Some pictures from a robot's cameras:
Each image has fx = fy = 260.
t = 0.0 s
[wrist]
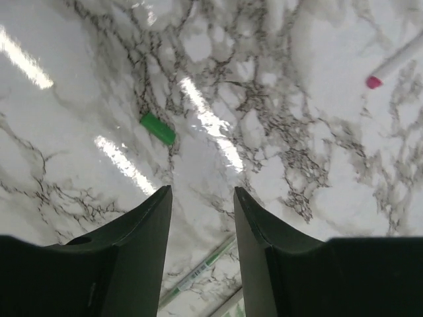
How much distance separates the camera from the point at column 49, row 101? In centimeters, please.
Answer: 18.5
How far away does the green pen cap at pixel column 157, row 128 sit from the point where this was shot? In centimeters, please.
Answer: 20.8
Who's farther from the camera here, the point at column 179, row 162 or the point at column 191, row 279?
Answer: point at column 191, row 279
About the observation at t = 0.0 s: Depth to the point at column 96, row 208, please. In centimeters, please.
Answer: 23.6
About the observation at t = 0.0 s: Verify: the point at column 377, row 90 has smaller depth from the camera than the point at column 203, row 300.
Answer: Yes.
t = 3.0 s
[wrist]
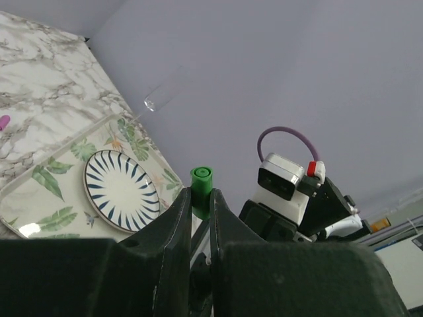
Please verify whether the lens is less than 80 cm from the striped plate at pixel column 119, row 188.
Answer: Yes.
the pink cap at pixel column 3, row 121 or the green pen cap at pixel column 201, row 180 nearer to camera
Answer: green pen cap
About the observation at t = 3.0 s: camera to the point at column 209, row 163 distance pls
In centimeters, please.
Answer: 87.6
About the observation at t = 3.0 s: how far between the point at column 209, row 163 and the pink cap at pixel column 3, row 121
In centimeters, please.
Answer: 56.5
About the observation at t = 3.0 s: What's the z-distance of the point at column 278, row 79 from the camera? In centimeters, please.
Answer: 77.6
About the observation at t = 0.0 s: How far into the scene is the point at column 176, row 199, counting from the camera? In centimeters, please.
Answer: 25.7
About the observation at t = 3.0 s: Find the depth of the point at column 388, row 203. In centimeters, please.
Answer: 80.3
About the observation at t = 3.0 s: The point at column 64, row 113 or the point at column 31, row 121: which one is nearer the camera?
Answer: point at column 31, row 121
